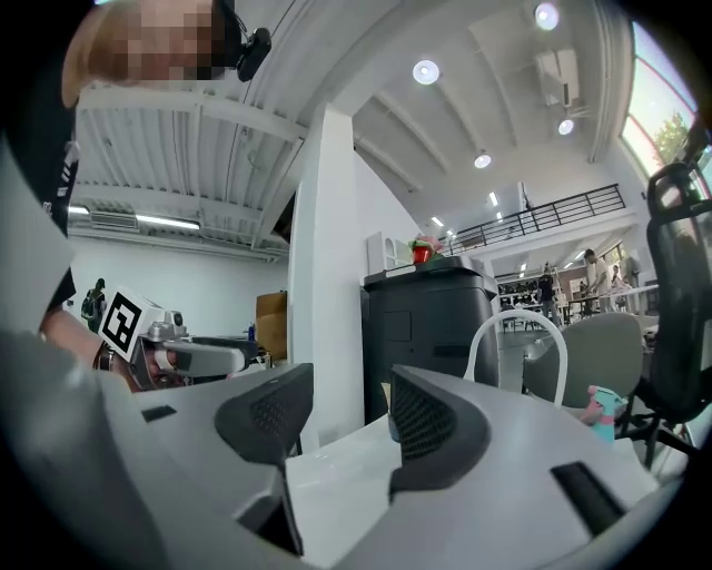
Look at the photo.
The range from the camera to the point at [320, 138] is 31.8 in.
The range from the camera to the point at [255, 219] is 104.9 in.
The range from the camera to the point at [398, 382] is 3.3 in.
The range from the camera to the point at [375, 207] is 100.0 in.
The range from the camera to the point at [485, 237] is 185.5 in.
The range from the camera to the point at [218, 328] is 122.0 in.
